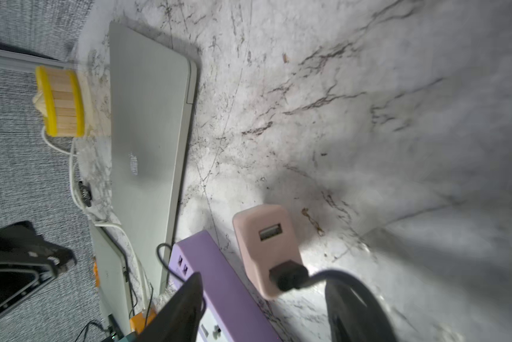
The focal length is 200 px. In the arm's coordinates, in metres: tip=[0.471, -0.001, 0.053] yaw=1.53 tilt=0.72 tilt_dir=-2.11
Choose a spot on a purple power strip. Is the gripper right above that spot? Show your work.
Purple power strip: at (233, 312)
Where the gripper would land: (275, 277)
Gap right in the image ≈ -0.053 m
Gap up in the image ≈ -0.061 m
Image right, in the arm's axes = (cos(yaw), sin(yaw)) = (cos(1.53), sin(1.53)) = (0.041, 0.999)
Image up, in the arm's axes = (-sin(yaw), cos(yaw)) = (-0.999, 0.041)
Move = gap right × image right + gap up × image up = -0.053 × (0.041, 0.999) + (-0.061) × (-0.999, 0.041) = (0.059, -0.055) m
Target = tip + move = (0.471, -0.001) + (0.059, -0.055) = (0.530, -0.056) m
Length of the move = √(0.059² + (-0.055)²) = 0.081 m
Lined up (within 0.02 m)? 0.081 ≥ 0.02, so no
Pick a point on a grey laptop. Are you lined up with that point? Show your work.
Grey laptop: at (152, 74)
Where the gripper would land: (275, 277)
Gap right in the image ≈ -0.174 m
Gap up in the image ≈ 0.127 m
Image right, in the arm's axes = (cos(yaw), sin(yaw)) = (cos(1.53), sin(1.53)) = (0.041, 0.999)
Image up, in the arm's axes = (-sin(yaw), cos(yaw)) = (-0.999, 0.041)
Move = gap right × image right + gap up × image up = -0.174 × (0.041, 0.999) + 0.127 × (-0.999, 0.041) = (-0.134, -0.169) m
Target = tip + move = (0.471, -0.001) + (-0.134, -0.169) = (0.337, -0.170) m
Length of the move = √((-0.134)² + (-0.169)²) = 0.216 m
Lined up (within 0.02 m)? 0.216 ≥ 0.02, so no
